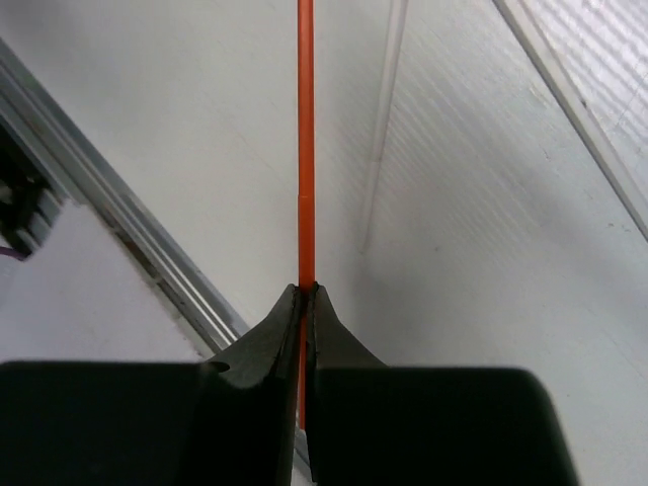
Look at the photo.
Give the depth of the silver chopstick at column 383, row 133 relative to the camera. 0.190 meters
Give the depth of pixel column 110, row 93 relative to the camera. 0.255 meters
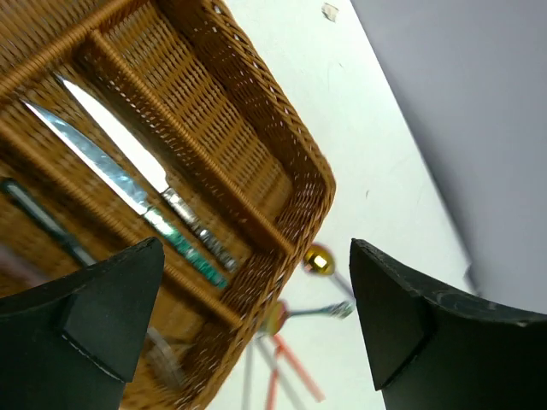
Give the depth of the wicker tray at column 257, row 85 relative to the camera. 0.319 meters
Give the depth of the gold spoon at column 320, row 261 relative to the camera. 0.454 meters
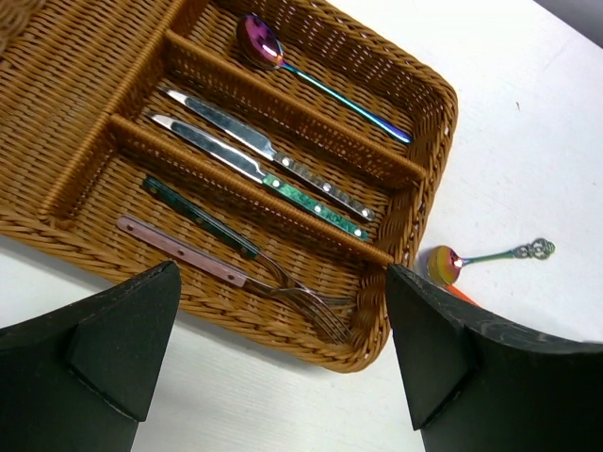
Give the depth of the brown woven wicker tray at column 419, row 198 relative to the camera. 0.333 meters
Give the depth of pixel column 74, row 137 relative to the camera. 0.308 meters
